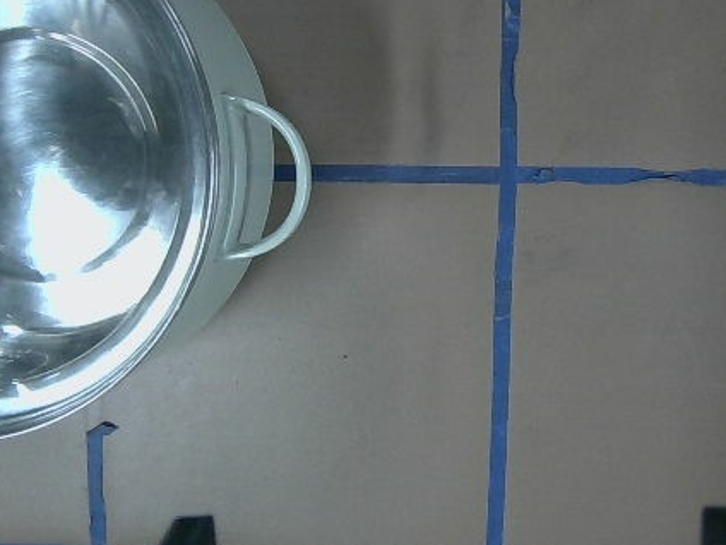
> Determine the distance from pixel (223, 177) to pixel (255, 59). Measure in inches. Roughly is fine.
My estimate is 5 inches.
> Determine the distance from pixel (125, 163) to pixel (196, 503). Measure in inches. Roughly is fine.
My estimate is 8 inches.
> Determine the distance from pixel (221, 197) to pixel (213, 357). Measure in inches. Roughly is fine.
My estimate is 6 inches.
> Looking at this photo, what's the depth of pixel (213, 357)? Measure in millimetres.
Around 480 millimetres.
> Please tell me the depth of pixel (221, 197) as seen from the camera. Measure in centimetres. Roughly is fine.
Its depth is about 34 centimetres.
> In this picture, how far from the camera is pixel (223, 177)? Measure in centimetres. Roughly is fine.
Depth: 34 centimetres.
